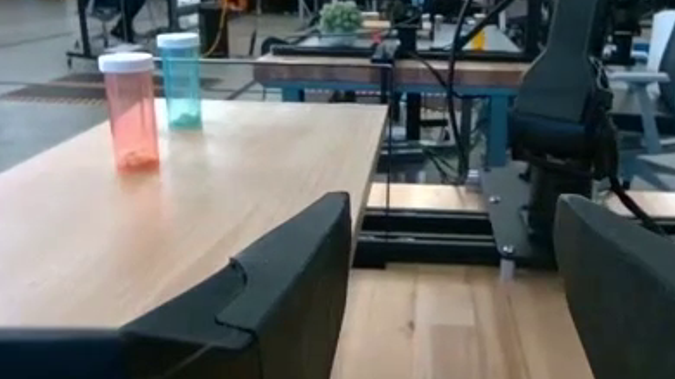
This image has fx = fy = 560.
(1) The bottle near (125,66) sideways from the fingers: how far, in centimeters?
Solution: 15.8 left
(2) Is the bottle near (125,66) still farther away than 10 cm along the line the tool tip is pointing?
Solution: Yes.
